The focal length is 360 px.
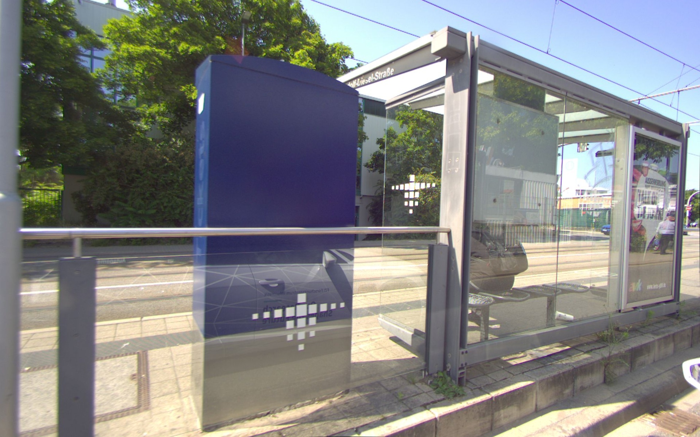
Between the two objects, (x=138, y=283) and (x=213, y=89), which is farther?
(x=138, y=283)

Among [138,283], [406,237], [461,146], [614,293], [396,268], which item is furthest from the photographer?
[406,237]

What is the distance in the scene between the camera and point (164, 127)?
1689cm

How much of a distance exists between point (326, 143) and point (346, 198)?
13.6 inches

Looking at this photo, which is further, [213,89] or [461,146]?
[461,146]

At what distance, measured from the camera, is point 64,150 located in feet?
40.2

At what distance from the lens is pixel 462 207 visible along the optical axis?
2.49m

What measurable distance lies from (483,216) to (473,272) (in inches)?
30.8

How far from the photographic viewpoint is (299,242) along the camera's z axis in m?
2.12

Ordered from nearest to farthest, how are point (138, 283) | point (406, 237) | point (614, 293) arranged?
point (614, 293), point (138, 283), point (406, 237)

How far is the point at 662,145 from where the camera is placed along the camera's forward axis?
4.28 metres

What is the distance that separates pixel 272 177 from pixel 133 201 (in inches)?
548

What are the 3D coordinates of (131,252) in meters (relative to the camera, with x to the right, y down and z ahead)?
(-7.00, 0.95, 11.35)

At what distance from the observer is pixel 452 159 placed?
96.3 inches

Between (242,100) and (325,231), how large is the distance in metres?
0.81

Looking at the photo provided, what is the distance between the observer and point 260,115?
195 centimetres

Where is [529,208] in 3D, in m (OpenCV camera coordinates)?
(1.44, -0.10, 2.93)

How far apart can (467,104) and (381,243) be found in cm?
1445

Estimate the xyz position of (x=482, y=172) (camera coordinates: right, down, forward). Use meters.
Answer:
(0.94, -0.34, 2.59)

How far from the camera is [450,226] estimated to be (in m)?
2.46

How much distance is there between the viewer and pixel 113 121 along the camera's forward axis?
16.3 m

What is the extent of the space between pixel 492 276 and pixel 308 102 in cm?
222

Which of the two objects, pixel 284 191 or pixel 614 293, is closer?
pixel 284 191
